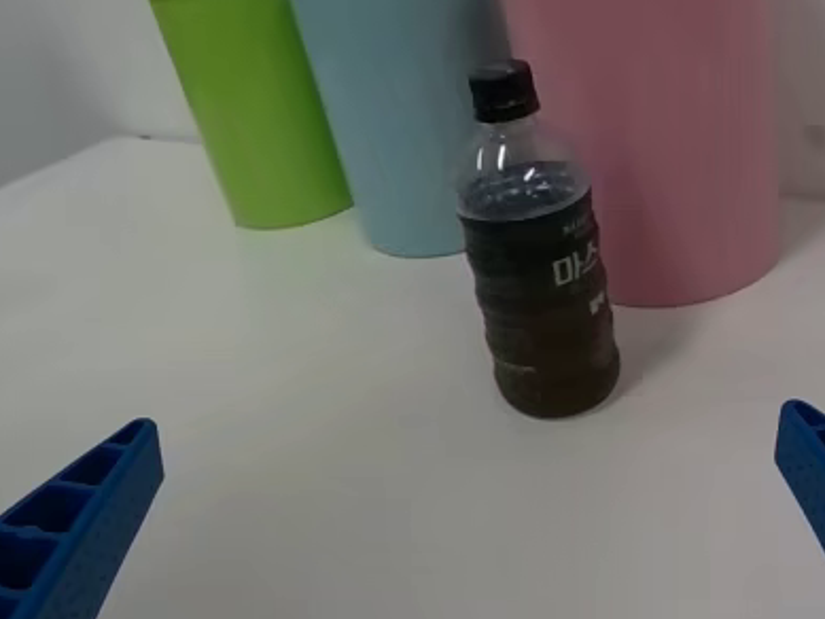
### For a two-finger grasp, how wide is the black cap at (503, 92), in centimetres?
2.8 centimetres

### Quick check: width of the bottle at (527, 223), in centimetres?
6.4 centimetres

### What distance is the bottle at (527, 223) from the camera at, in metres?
0.389 metres

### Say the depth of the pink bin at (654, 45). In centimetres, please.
44.1 centimetres

